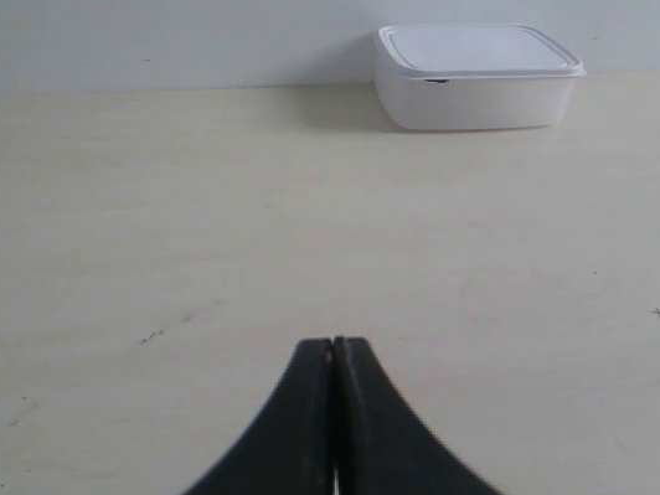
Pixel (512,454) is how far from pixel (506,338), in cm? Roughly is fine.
Going straight from pixel (506,338) to pixel (512,454) covers 8 centimetres.

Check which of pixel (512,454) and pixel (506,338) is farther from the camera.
Depth comparison of pixel (512,454) and pixel (506,338): the farther is pixel (506,338).

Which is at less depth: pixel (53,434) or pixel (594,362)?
Between pixel (594,362) and pixel (53,434), the nearer to the camera turns out to be pixel (53,434).

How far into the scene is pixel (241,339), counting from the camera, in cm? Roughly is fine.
Seen from the camera, pixel (241,339) lies at a depth of 36 centimetres.

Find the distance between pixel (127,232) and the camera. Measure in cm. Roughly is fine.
The depth at pixel (127,232) is 44 centimetres.

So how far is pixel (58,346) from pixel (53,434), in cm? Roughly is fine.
The real-world distance between pixel (58,346) and pixel (53,434) is approximately 6 centimetres.

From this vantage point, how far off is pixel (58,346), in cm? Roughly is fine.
The camera sees pixel (58,346) at a depth of 35 centimetres.

